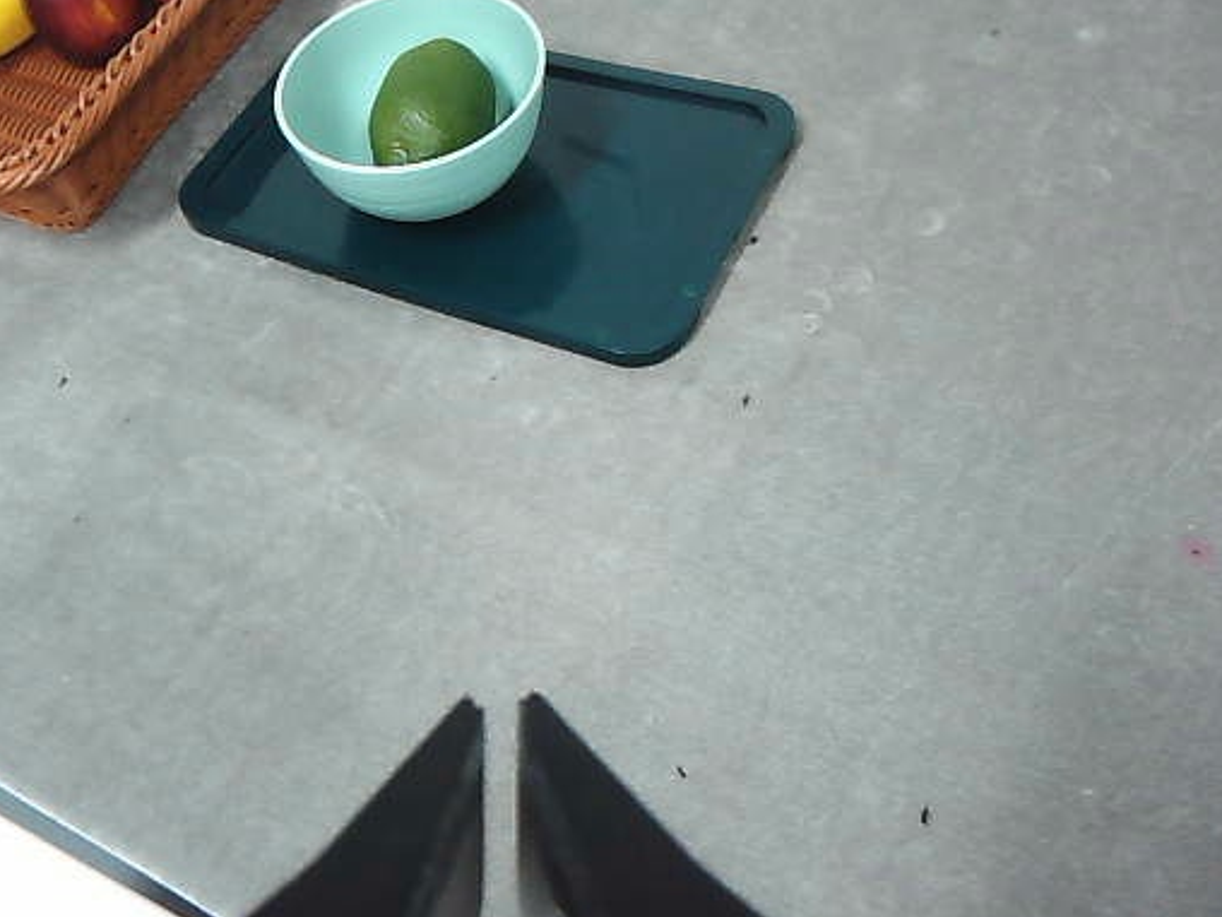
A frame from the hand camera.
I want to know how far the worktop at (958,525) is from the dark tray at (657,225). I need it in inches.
Around 7.2 in.
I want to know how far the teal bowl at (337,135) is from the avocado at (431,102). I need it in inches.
Around 2.2 in.
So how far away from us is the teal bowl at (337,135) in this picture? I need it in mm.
Estimated at 488 mm.
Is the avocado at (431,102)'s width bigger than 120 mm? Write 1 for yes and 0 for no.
0
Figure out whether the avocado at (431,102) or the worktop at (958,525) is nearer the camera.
Closer: the worktop
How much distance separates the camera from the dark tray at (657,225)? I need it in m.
Looks like 0.477 m.
